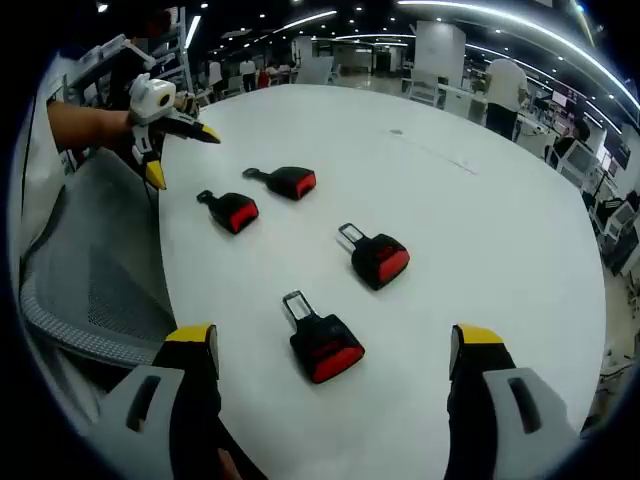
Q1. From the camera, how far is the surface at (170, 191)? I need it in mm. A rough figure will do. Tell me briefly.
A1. The depth is 394 mm.

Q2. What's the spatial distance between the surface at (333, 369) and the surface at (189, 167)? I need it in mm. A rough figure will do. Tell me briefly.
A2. approx 572 mm

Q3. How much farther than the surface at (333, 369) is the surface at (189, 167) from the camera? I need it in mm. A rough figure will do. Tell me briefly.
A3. 309 mm behind.

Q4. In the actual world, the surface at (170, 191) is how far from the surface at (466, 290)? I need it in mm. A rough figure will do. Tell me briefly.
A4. 596 mm or so.

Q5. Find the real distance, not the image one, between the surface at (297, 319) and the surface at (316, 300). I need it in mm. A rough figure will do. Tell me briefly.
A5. About 33 mm, straight-line.

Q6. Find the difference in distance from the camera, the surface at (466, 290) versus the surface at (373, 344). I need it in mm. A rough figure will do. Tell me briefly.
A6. Depth difference is 33 mm.

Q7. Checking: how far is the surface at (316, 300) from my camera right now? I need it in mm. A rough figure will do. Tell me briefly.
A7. Roughly 220 mm from the viewpoint.

